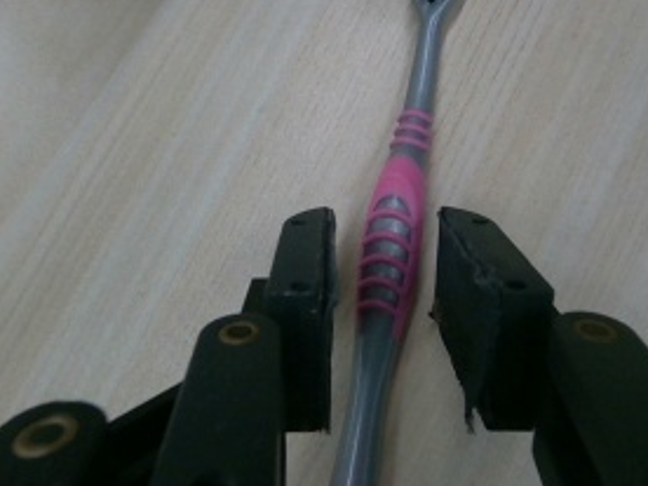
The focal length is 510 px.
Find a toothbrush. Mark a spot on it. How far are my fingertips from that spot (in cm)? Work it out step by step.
Where the fingertips would meet: pixel (391, 242), depth ≈ 11.2 cm
Toothbrush: pixel (376, 343), depth ≈ 9.5 cm
Ahead = object depth − fingertip depth = 9.5 − 11.2 = -1.7 cm
Right of the fingertips ≈ -0.4 cm
Down from the fingertips ≈ 1.8 cm
Total distance = √(ahead² + right² + down²) = √((-1.7)² + (-0.4)² + 1.8²) = 2.5 cm
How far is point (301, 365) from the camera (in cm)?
7.2
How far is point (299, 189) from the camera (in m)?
0.123
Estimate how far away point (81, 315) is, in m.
0.124
